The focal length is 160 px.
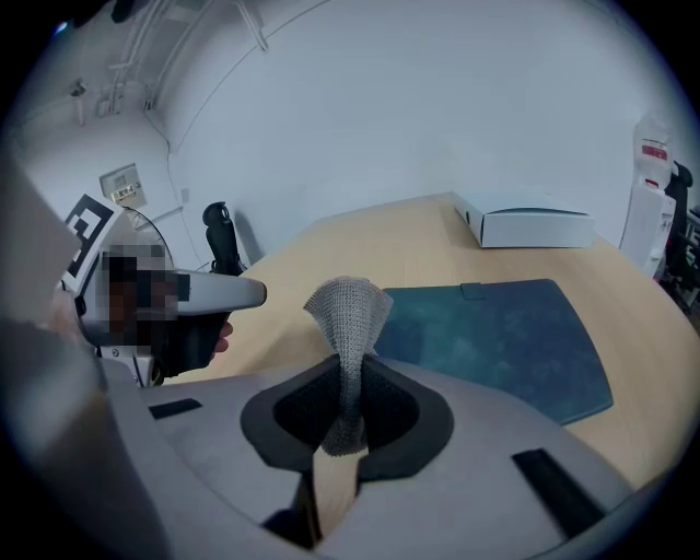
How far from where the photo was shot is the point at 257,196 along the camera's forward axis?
114.0cm

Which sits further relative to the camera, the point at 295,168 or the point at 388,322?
the point at 295,168

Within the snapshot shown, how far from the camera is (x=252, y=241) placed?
143.3cm

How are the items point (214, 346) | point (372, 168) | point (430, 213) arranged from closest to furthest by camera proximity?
point (214, 346) → point (430, 213) → point (372, 168)

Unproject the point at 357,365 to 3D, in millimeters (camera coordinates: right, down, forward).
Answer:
(3, 55, 91)

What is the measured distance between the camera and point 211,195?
1317 mm

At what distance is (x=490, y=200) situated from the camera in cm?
24.9

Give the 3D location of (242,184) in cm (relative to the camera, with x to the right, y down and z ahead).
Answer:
(-90.7, -74.4, 112.6)

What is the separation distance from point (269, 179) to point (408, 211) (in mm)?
1030

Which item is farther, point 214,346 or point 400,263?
point 400,263

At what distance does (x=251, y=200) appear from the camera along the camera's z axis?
1186mm

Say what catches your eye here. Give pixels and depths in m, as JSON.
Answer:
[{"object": "grey knitted cloth", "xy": [348, 327], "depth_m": 0.099}]

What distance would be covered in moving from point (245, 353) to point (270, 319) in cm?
6.8

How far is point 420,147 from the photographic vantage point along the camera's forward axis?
2.177 feet

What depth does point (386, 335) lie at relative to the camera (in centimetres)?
14.9

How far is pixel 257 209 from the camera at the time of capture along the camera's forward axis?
1.21 meters

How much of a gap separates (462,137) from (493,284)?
869mm

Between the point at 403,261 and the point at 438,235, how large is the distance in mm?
128
